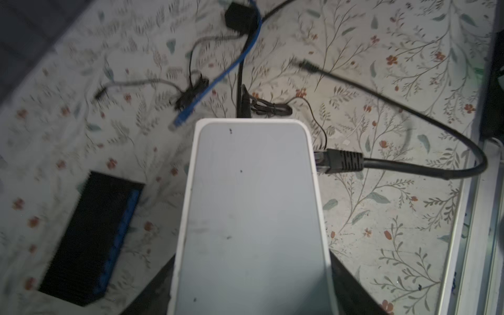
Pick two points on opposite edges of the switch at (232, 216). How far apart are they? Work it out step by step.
Actual span ≈ 7.1 cm
Edges: (181, 216), (323, 216)
Span in pixels = 323 - 181 = 142 px
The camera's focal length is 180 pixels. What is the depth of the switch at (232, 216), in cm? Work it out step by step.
Depth = focal length × actual span / span in pixels = 180 × 7.1 / 142 = 9.0 cm
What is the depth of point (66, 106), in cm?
30.1
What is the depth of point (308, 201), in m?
0.092
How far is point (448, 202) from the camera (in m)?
0.238
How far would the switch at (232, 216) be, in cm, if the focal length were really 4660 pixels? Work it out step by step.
Depth = focal length × actual span / span in pixels = 4660 × 7.1 / 142 = 233.0 cm
